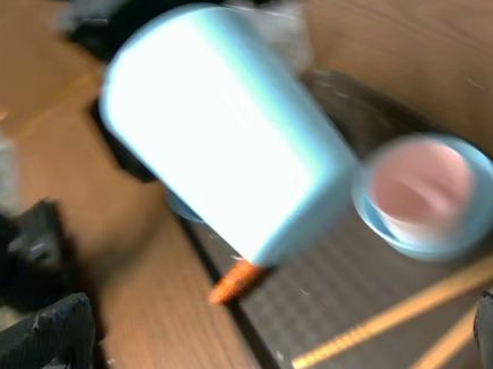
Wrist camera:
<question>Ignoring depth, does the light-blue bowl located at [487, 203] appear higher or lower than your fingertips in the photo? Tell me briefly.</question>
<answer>In the photo, the light-blue bowl located at [487, 203] appears higher than the fingertips.</answer>
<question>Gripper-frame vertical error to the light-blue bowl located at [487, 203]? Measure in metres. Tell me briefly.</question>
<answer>Move the gripper 0.067 metres down.</answer>
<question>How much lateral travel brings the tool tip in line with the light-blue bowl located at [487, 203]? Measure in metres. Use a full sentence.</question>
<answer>Centering the tool tip on the light-blue bowl located at [487, 203] calls for a sideways translation of 0.164 metres right.</answer>
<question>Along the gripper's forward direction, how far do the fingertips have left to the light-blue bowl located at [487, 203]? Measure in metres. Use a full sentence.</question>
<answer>Along the tool axis, the light-blue bowl located at [487, 203] sits beyond the tool tip by 0.202 metres.</answer>
